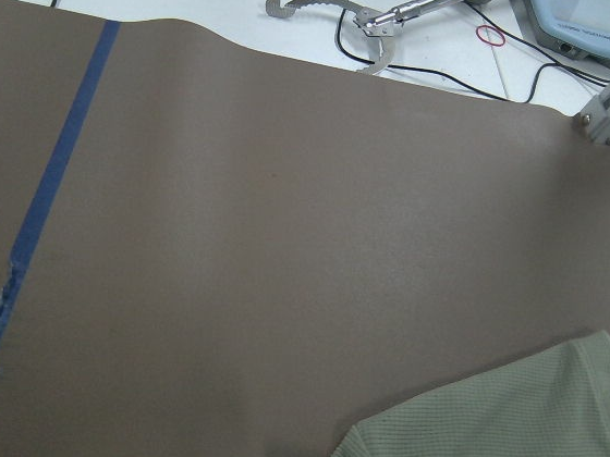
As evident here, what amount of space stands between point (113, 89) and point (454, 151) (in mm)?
233

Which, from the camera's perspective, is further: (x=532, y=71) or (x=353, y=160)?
(x=532, y=71)

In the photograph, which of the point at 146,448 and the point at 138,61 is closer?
the point at 146,448

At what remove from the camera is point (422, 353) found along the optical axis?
266 mm

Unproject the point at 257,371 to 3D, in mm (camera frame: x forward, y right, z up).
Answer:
(239, -22, -68)

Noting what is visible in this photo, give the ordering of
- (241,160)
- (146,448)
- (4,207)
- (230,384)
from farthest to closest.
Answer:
(241,160) > (4,207) > (230,384) > (146,448)

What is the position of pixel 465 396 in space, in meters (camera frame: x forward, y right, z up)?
(0.257, 0.081, -0.085)

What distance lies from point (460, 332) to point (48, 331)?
208 mm

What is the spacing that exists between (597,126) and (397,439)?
0.980 feet

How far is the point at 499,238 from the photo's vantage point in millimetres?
325

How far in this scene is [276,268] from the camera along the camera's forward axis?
27.4cm

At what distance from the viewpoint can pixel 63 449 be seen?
7.94 inches

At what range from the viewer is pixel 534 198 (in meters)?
0.35

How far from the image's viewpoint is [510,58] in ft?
2.15

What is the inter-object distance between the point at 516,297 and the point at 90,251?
0.24 metres

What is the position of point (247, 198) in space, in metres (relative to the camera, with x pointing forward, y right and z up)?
(0.295, -0.033, 0.017)

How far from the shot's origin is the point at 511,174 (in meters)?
0.36

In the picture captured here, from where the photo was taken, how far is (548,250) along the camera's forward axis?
32.9cm

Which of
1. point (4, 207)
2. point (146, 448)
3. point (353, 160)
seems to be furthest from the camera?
point (353, 160)

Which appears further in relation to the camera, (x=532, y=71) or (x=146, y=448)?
(x=532, y=71)

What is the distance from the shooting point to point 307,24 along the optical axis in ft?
1.93

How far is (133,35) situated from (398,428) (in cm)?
30.0

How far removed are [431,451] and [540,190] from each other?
210 mm
